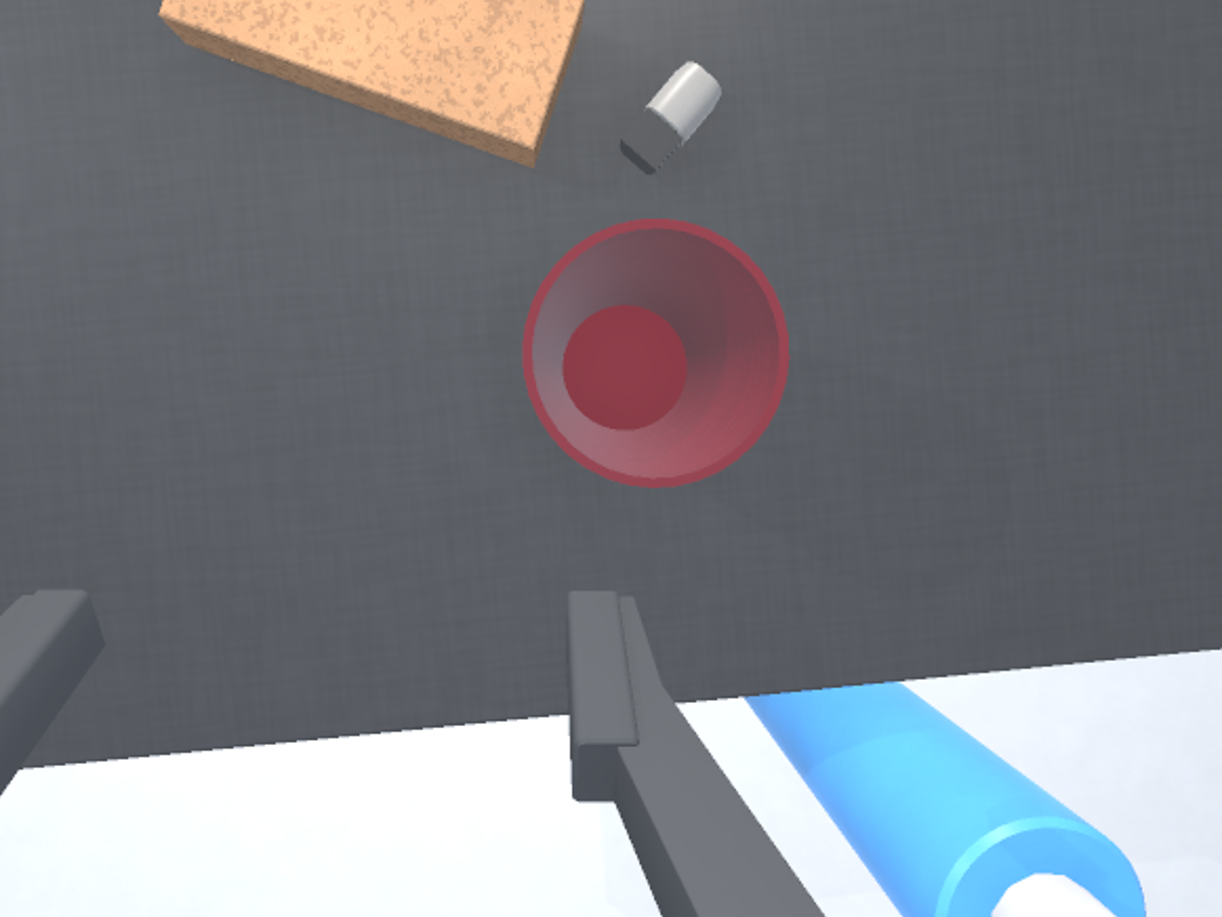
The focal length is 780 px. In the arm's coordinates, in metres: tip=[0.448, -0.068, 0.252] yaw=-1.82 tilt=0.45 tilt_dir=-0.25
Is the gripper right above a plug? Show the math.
Plug: pixel (671, 116)
Where the gripper would land: (455, 490)
Error right in the image ~ 0.085 m
Error up in the image ~ 0.149 m
Image right, in the arm's axes = (cos(yaw), sin(yaw)) = (cos(-1.82), sin(-1.82)) = (-0.247, -0.969)
Image up, in the arm's axes = (-sin(yaw), cos(yaw)) = (0.969, -0.247)
Move = error right * image right + error up * image up = 0.085 * (-0.247, -0.969) + 0.149 * (0.969, -0.247) = (0.123, -0.119) m
New position = tip + move = (0.448, -0.068) + (0.123, -0.119) = (0.571, -0.187) m
Distance to move = sqrt(0.123**2 + (-0.119)**2) = 0.171 m
Lined up (within 0.02 m)? 0.171 >= 0.02, so no
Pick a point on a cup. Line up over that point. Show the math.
Cup: pixel (655, 352)
Where the gripper would land: (455, 490)
Error right in the image ~ 0.082 m
Error up in the image ~ 0.058 m
Image right, in the arm's axes = (cos(yaw), sin(yaw)) = (cos(-1.82), sin(-1.82)) = (-0.247, -0.969)
Image up, in the arm's axes = (-sin(yaw), cos(yaw)) = (0.969, -0.247)
Move = error right * image right + error up * image up = 0.082 * (-0.247, -0.969) + 0.058 * (0.969, -0.247) = (0.036, -0.094) m
New position = tip + move = (0.448, -0.068) + (0.036, -0.094) = (0.484, -0.162) m
Distance to move = sqrt(0.036**2 + (-0.094)**2) = 0.101 m
Lined up before moving (within 0.02 m)? 0.101 >= 0.02, so no
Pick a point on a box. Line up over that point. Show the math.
Box: pixel (385, 28)
Where the gripper would land: (455, 490)
Error right in the image ~ -0.024 m
Error up in the image ~ 0.176 m
Image right, in the arm's axes = (cos(yaw), sin(yaw)) = (cos(-1.82), sin(-1.82)) = (-0.247, -0.969)
Image up, in the arm's axes = (-sin(yaw), cos(yaw)) = (0.969, -0.247)
Move = error right * image right + error up * image up = -0.024 * (-0.247, -0.969) + 0.176 * (0.969, -0.247) = (0.176, -0.020) m
New position = tip + move = (0.448, -0.068) + (0.176, -0.020) = (0.624, -0.088) m
Distance to move = sqrt(0.176**2 + (-0.020)**2) = 0.177 m
Lined up before moving (within 0.02 m)? 0.177 >= 0.02, so no
